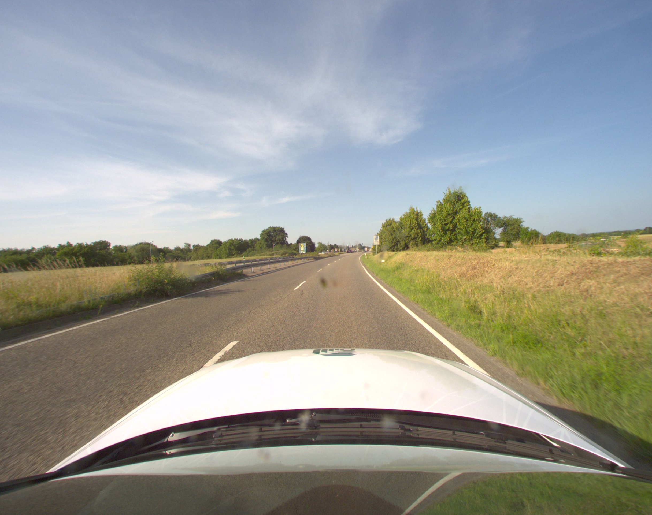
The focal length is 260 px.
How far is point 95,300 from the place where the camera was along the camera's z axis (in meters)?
6.87

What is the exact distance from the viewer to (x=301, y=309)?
688 cm

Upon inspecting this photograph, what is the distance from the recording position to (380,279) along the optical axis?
44.6ft

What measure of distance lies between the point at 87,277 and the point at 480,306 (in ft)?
35.9

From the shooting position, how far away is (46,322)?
556 centimetres

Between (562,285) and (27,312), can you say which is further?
(27,312)

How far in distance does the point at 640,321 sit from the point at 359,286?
8349mm

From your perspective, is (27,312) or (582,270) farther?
(27,312)

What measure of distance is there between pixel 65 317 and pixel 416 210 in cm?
3339

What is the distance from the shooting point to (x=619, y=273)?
4.10m

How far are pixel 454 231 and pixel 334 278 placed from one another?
32.6ft

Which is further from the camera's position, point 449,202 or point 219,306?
point 449,202

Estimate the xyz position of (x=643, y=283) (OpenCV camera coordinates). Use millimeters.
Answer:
(4562, 369, 3670)

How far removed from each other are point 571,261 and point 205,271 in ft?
44.9

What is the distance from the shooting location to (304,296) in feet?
29.3

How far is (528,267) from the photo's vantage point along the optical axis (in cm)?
610

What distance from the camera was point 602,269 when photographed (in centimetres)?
445

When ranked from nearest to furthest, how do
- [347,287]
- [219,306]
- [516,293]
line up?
[516,293] < [219,306] < [347,287]

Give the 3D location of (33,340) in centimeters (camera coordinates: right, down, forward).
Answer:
(-519, 145, 477)

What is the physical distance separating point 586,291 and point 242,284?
38.3ft

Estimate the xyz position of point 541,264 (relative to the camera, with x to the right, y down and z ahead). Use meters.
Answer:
(4.93, 0.16, 5.87)

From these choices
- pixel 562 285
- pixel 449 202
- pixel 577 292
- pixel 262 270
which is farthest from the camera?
pixel 262 270

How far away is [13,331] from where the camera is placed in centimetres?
502
